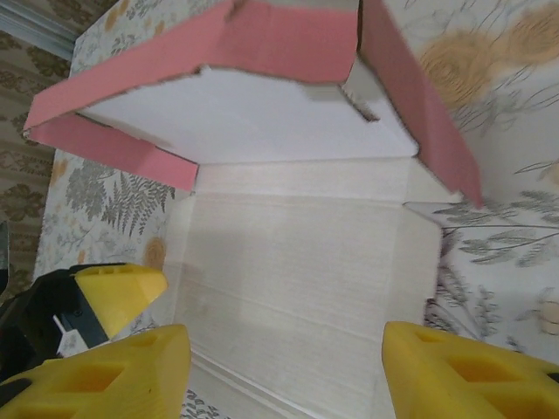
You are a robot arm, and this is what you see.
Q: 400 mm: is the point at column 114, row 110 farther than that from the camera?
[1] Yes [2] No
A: [2] No
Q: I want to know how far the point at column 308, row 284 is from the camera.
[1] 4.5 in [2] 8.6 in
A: [2] 8.6 in
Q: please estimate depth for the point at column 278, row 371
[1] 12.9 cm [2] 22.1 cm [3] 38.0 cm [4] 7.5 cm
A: [2] 22.1 cm
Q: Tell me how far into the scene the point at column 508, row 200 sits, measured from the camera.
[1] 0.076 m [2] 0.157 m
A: [2] 0.157 m
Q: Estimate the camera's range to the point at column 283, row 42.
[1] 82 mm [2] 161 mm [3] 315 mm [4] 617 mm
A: [1] 82 mm
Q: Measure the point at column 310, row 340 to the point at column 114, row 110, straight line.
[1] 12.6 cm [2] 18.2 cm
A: [2] 18.2 cm
